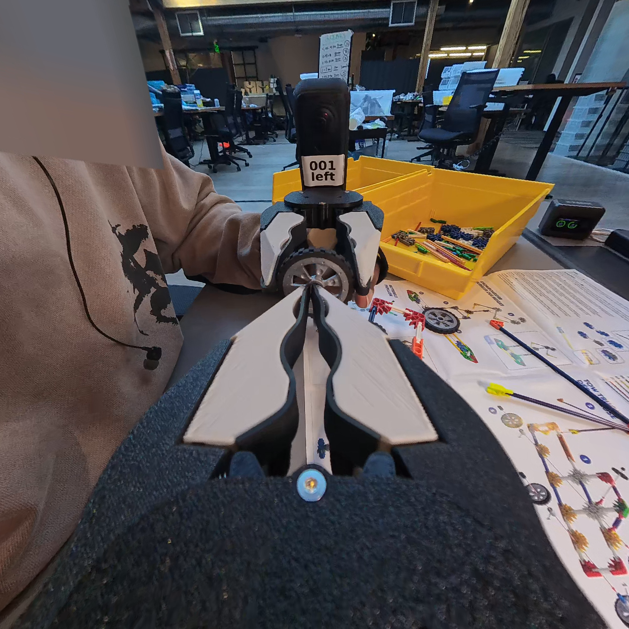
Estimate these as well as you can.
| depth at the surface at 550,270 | 415 millimetres |
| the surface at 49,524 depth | 167 millimetres |
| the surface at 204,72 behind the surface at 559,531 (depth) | 4355 millimetres |
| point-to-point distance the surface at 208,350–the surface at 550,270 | 519 millimetres |
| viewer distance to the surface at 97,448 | 196 millimetres |
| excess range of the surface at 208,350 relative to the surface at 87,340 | 103 millimetres |
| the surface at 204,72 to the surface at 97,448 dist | 6313 millimetres |
